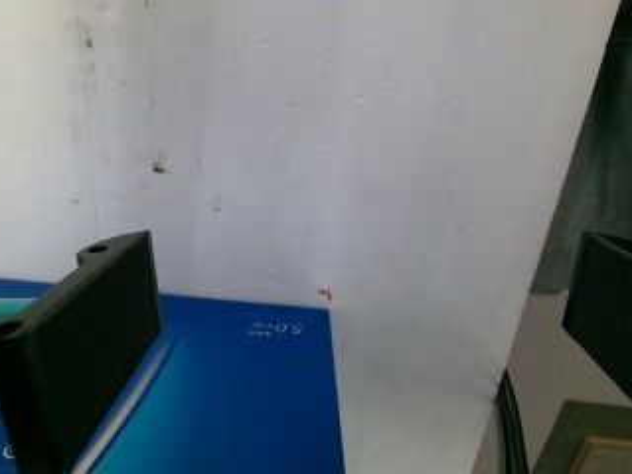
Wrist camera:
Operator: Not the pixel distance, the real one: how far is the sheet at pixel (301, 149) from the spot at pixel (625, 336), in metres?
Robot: 0.208 m
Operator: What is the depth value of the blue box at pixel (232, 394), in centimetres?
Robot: 21.3 cm
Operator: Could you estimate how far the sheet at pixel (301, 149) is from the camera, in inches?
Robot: 10.3 in
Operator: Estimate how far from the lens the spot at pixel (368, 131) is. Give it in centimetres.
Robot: 25.9 cm
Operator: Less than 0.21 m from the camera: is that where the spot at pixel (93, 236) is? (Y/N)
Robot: N
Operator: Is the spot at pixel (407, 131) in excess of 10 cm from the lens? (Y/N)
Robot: Y
